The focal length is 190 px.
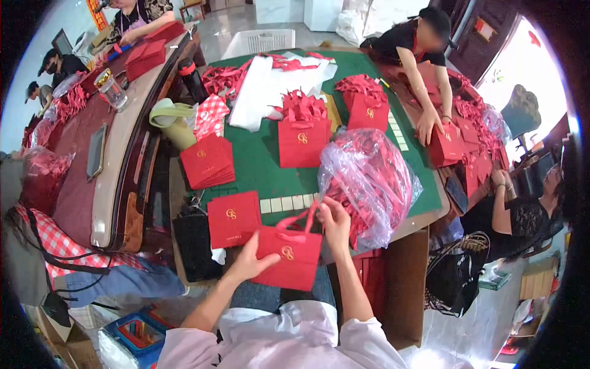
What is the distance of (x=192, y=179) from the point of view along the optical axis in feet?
1.667

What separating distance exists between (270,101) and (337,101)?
26.3 centimetres

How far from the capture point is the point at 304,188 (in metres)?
0.550

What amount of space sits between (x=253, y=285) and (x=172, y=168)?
47.4cm

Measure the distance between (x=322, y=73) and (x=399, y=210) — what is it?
24.51 inches

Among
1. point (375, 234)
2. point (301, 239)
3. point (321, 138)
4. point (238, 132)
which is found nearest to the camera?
point (301, 239)

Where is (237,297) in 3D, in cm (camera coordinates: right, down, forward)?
(-16.0, 37.2, 52.3)

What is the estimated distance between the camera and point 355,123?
582 millimetres

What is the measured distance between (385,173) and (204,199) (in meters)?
0.527

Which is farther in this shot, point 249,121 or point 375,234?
point 249,121

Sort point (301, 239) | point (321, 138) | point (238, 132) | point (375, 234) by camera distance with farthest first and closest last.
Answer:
point (238, 132), point (321, 138), point (375, 234), point (301, 239)

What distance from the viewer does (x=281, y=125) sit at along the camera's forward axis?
21.31 inches

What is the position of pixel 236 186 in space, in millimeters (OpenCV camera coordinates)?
(-151, 11, 558)

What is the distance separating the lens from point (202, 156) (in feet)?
1.736

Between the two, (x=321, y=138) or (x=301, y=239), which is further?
(x=321, y=138)

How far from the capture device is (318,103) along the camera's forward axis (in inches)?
22.89

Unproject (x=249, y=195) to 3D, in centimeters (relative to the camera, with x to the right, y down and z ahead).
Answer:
(-10.6, 3.6, 53.4)

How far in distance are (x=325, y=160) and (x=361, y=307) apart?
381 millimetres

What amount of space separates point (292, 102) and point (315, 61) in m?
0.348

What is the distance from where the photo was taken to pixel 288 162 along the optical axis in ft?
1.808

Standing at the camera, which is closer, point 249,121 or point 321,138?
point 321,138

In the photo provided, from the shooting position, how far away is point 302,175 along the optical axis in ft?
1.839

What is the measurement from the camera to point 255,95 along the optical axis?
65.1 centimetres
